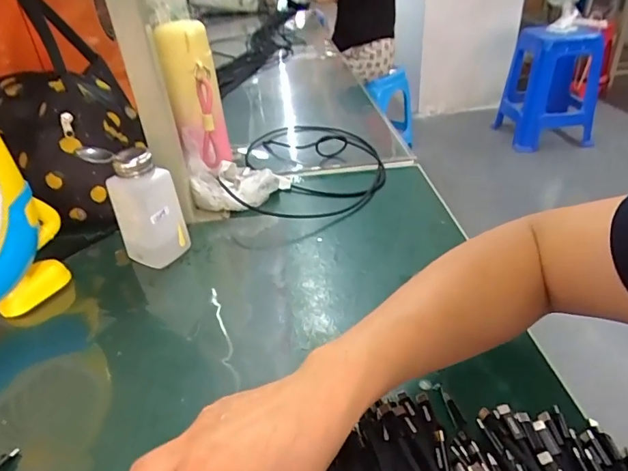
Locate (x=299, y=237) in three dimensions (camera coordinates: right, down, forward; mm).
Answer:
(-18, 2, 547)

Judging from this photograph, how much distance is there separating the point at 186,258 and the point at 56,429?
0.912ft

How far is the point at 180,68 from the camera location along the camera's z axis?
57.6 cm

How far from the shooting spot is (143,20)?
1.505ft

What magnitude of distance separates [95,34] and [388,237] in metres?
0.473

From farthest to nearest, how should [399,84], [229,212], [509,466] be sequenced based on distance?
1. [399,84]
2. [229,212]
3. [509,466]

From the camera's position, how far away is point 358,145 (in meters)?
0.709

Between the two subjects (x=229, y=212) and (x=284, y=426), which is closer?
(x=284, y=426)

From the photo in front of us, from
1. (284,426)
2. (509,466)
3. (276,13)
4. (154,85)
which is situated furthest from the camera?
(276,13)

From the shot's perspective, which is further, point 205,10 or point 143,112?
point 205,10

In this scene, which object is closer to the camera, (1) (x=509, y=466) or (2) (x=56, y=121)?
(1) (x=509, y=466)

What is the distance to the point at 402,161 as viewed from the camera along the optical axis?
2.223ft

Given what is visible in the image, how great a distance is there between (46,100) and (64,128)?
0.132ft

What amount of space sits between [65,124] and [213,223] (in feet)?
0.665

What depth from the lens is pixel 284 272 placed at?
501 millimetres

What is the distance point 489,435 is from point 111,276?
50.8 cm

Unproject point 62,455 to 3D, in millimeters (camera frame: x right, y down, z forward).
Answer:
(-314, 274, 571)

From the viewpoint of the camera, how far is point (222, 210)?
59.0 cm

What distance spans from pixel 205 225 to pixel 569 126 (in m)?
2.573

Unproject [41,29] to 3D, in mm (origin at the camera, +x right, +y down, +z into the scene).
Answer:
(-305, -231, 513)

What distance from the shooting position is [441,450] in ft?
0.938

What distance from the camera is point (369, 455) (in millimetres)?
294

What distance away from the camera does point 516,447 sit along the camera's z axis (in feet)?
0.977
